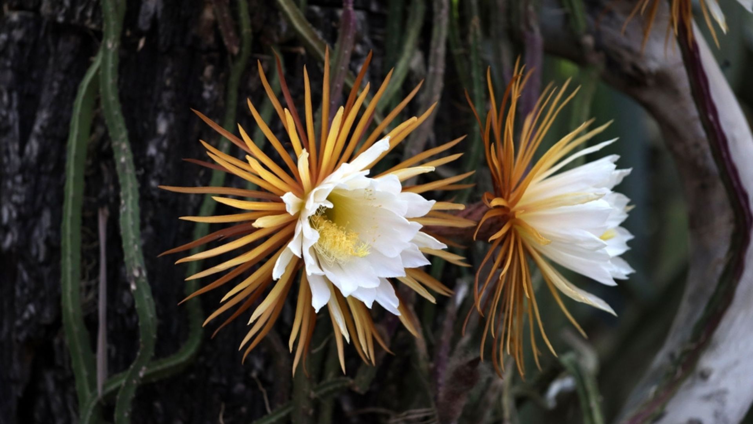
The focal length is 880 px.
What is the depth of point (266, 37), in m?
0.937
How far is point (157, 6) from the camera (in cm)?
93.1
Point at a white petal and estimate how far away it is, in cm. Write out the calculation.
Pixel: (575, 157)
Edge pixels: (536, 177), (615, 138)
Size in the image = √((615 − 536)² + (177 − 138)²) = 88 px
Actual size ≈ 8.3 cm
Depth = focal length × actual size ÷ size in the image = 880 × 8.3 ÷ 88 = 83.0 cm
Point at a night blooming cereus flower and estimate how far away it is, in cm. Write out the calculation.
Pixel: (326, 221)
Edge pixels: (244, 357), (389, 74)
Size in the image = √((389 − 244)² + (357 − 74)²) = 318 px
Actual size ≈ 26.5 cm
Depth = focal length × actual size ÷ size in the image = 880 × 26.5 ÷ 318 = 73.3 cm
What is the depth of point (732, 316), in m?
1.119
